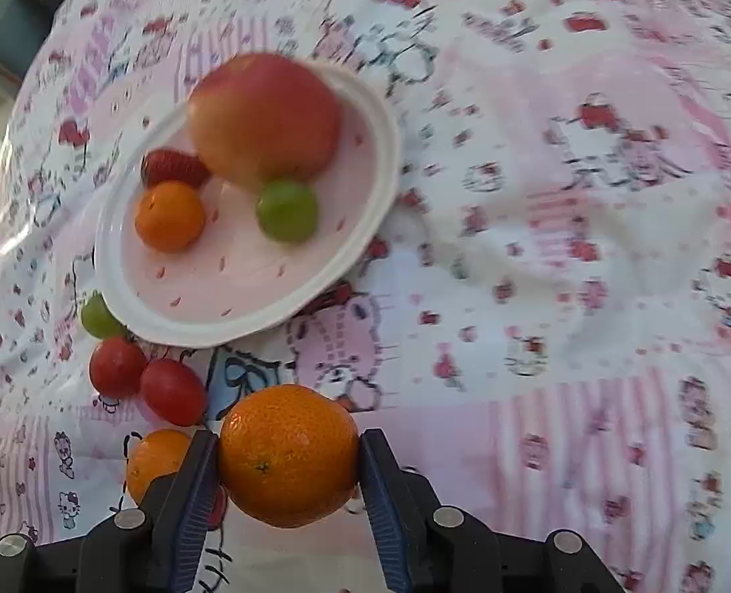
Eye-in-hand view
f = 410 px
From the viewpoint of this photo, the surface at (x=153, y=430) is 18.5 cm away.
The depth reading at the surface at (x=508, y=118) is 18.3 cm.
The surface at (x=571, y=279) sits 15.7 cm from the camera.
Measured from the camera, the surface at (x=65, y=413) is 18.9 cm away.
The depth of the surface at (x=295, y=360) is 18.4 cm.
